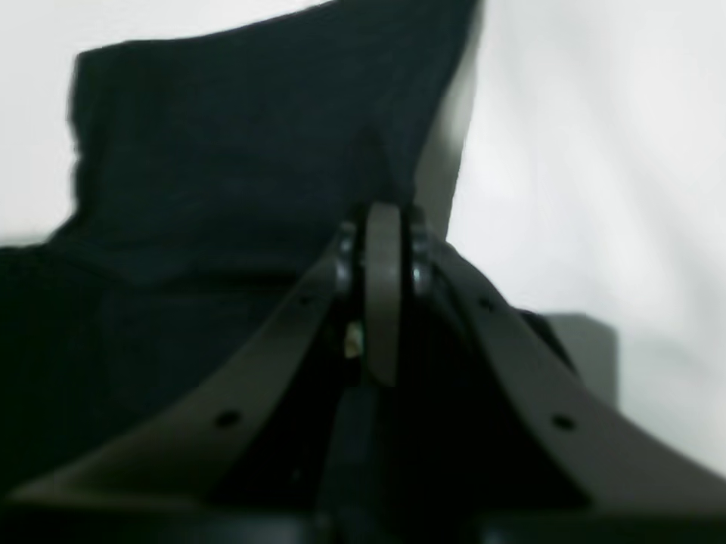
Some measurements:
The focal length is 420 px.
1. Give the depth of the spot at 283,338 relative to the camera. Report lengths in inches.
3.0 in
2. Is the spot at 255,369 nearer the camera than the spot at 591,485 is? Return a boolean.
false
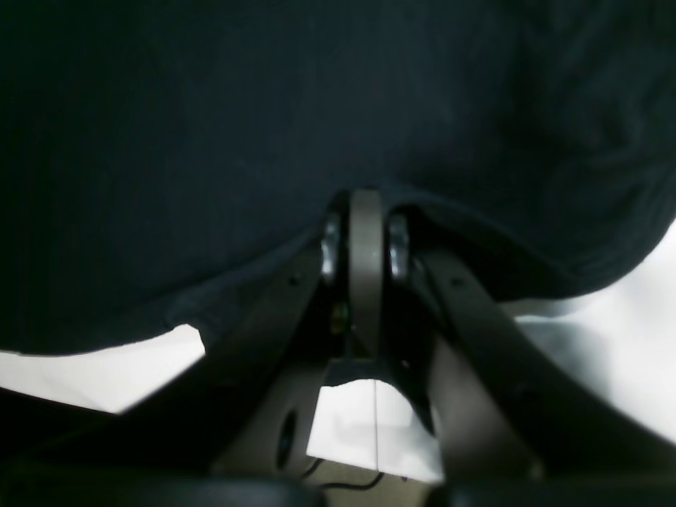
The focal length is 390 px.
3. Give the depth of the spot at 506,366 relative to the camera. Report lengths in inches.
2.4 in
4. Is the spot at 128,364 nearer the camera than the spot at 37,387 is? Return a boolean.
true
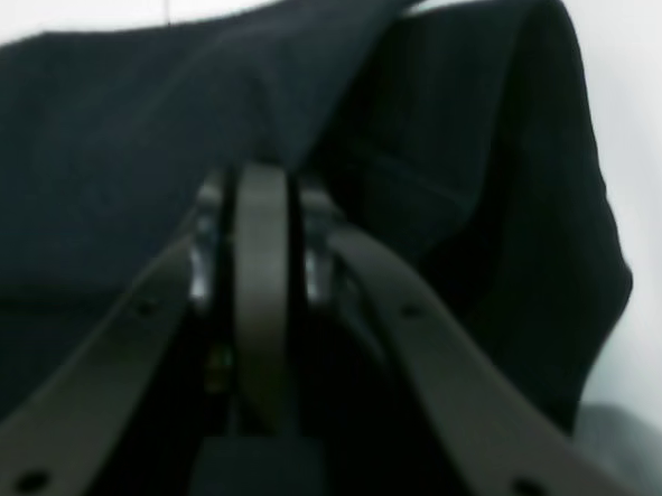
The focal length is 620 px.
5. Give the depth of the spot at 73,389 relative to the camera. Report lengths in inches.
2.7 in
6. Is the spot at 382,275 nearer the camera than the spot at 6,468 is? Return a boolean.
false
